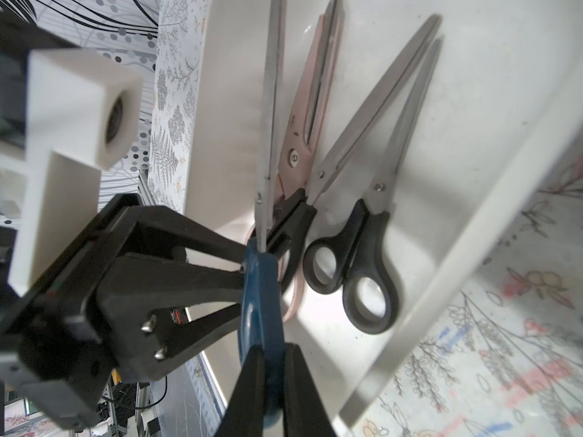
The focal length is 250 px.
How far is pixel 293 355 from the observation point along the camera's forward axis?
85 mm

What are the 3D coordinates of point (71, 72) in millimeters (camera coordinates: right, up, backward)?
(-65, 41, -68)

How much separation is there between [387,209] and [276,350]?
0.289 ft

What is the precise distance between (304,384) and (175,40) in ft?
1.419

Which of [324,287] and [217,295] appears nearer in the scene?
[217,295]

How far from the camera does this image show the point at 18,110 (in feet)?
0.225

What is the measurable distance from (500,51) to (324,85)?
0.083 meters

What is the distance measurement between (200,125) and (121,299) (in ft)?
0.369

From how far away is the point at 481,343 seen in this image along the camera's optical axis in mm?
114

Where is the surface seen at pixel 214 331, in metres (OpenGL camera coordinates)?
(-0.041, -0.056, -0.126)

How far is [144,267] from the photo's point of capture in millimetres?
101

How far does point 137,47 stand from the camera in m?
0.449

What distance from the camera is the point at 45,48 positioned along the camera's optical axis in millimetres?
67

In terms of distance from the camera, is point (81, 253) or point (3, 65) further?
point (81, 253)

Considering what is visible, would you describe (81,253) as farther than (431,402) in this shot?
No

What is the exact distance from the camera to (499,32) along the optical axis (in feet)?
0.324

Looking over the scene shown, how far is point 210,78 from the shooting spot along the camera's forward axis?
0.497 feet
